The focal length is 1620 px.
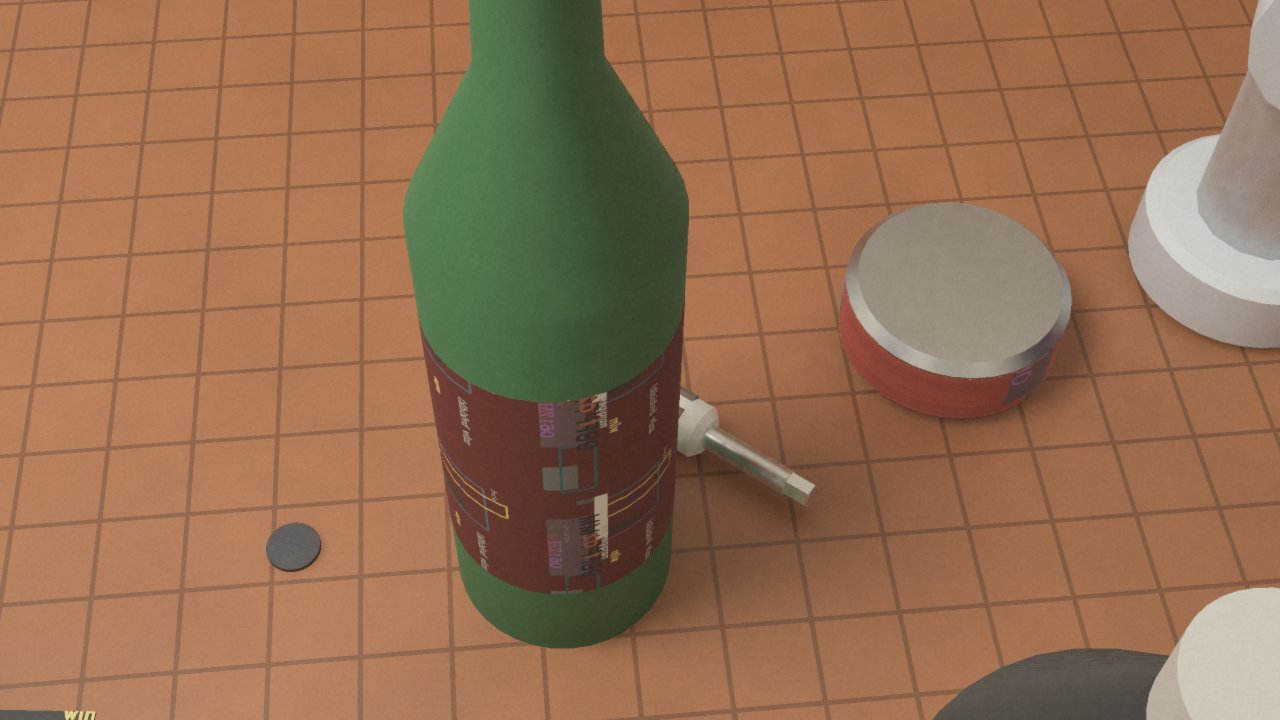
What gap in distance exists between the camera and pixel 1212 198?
2.037ft

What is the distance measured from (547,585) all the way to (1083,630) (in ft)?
0.625

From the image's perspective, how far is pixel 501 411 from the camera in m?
0.445

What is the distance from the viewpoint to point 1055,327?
600 mm

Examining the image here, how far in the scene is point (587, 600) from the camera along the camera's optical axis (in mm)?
533

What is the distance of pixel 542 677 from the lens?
21.76 inches

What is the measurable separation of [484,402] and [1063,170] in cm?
34.6

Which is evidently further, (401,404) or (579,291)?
(401,404)

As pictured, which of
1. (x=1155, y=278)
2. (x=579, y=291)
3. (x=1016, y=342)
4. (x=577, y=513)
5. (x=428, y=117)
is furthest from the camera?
(x=428, y=117)

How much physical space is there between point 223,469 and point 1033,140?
36.6 cm

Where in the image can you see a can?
(953, 310)

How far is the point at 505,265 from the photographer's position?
1.318 ft

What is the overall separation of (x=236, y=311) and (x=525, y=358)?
25.8 cm

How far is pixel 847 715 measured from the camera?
0.546m

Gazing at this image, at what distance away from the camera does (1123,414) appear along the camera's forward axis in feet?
2.031

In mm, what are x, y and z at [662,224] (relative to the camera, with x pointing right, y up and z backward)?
(6, 35, -415)

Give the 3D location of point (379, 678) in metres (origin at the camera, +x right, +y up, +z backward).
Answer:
(-0.089, -0.108, -0.552)

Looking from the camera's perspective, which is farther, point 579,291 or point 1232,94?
point 1232,94
